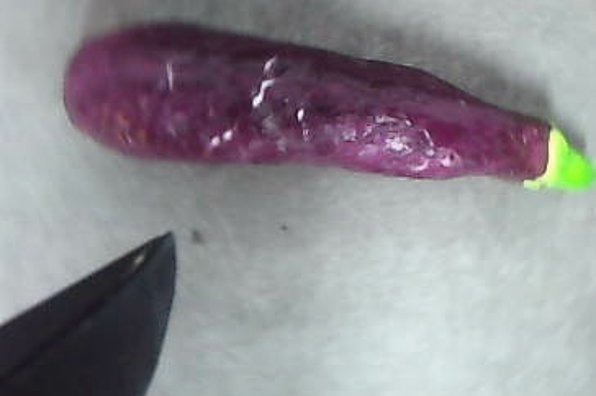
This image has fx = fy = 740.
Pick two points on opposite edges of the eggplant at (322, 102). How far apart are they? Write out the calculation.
Real span: about 14.7 cm
Opposite edges: (64, 83), (541, 119)
Span in pixels = sqrt((541 - 64)^2 + (119 - 83)^2) = 478 px
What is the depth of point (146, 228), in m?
0.245
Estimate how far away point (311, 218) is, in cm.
25.6
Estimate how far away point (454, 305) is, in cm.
27.2
